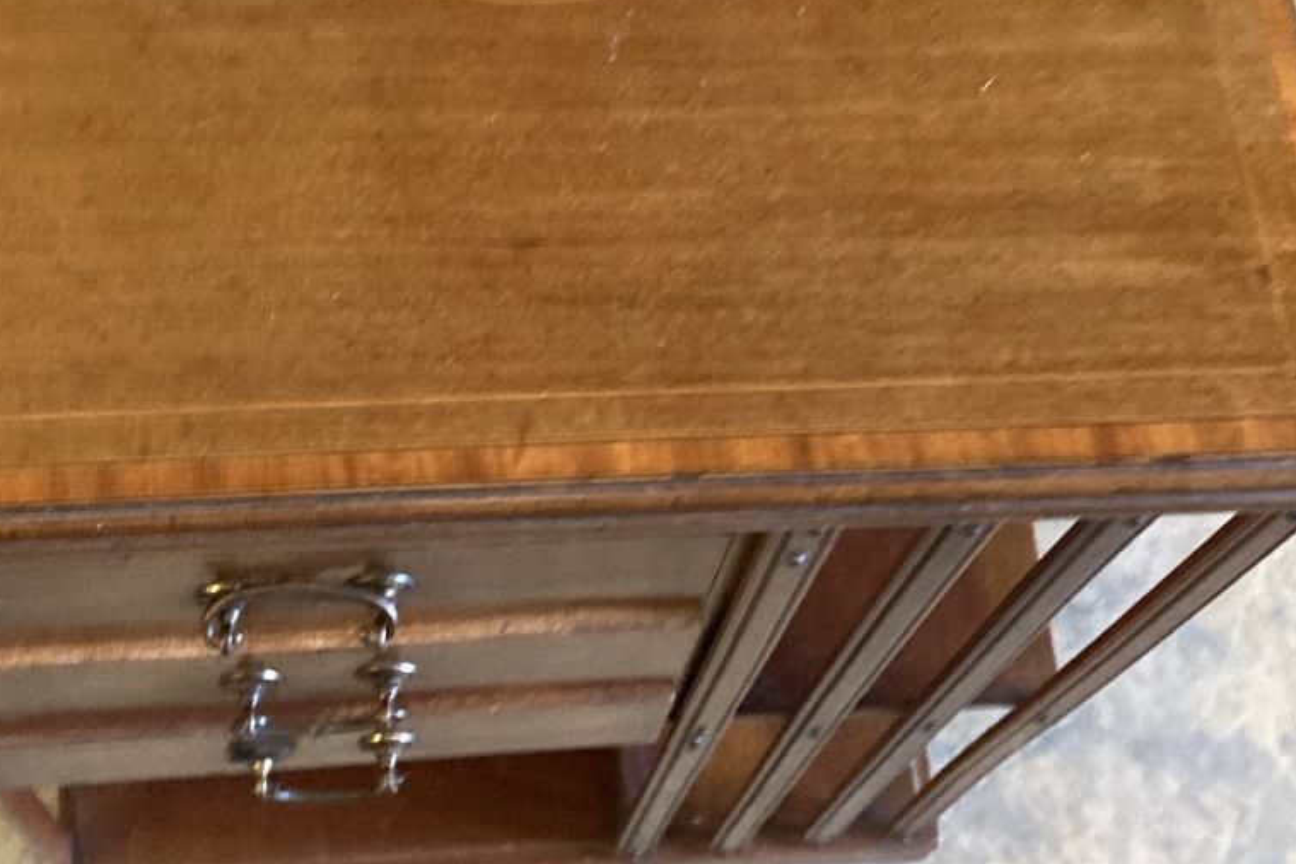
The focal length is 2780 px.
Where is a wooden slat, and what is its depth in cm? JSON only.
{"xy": [979, 663], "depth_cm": 101.9}
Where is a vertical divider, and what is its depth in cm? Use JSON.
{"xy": [726, 673], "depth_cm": 100.6}
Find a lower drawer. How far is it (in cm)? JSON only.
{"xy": [316, 735], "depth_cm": 103.4}
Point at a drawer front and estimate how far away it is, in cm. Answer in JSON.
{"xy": [185, 572], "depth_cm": 88.8}
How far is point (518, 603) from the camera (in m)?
0.944
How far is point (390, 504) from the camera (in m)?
0.824
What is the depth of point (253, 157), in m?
0.865
